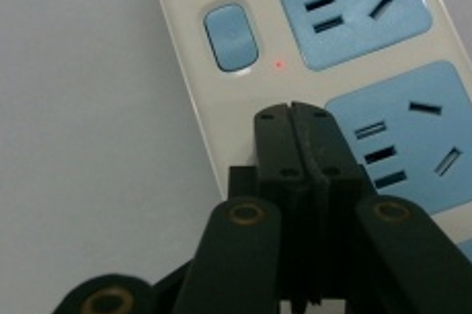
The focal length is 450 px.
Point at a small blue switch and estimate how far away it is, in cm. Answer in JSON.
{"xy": [228, 27], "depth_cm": 12.1}
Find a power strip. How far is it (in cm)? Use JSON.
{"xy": [310, 21], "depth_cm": 11.7}
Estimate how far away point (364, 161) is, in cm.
10.9
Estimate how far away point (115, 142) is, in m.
0.149
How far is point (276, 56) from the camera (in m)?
0.117
